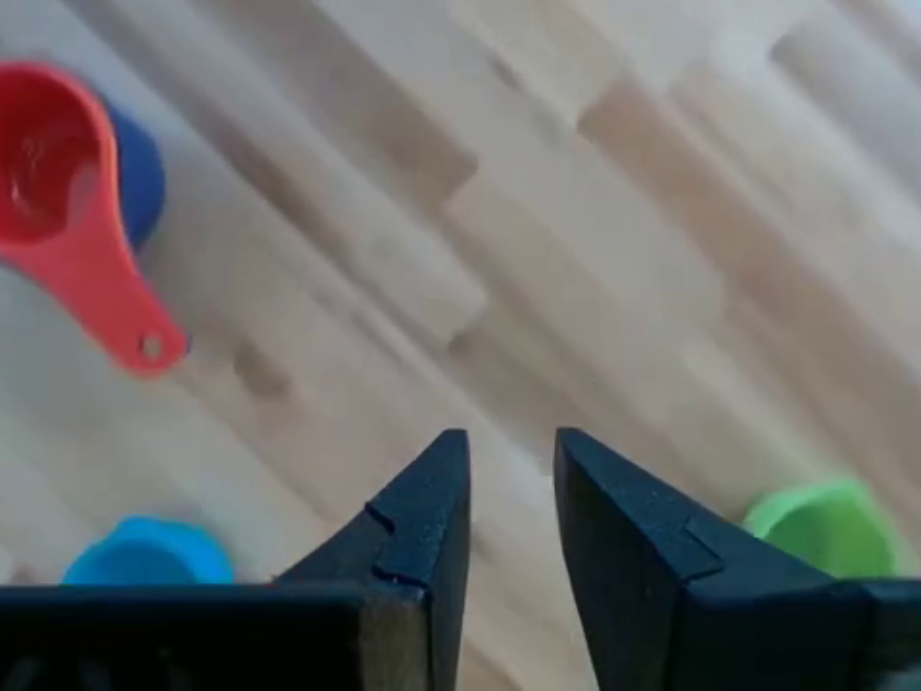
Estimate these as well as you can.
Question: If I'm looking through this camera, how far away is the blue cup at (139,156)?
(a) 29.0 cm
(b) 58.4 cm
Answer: a

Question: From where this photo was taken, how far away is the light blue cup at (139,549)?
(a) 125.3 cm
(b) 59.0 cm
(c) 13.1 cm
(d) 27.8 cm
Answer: d

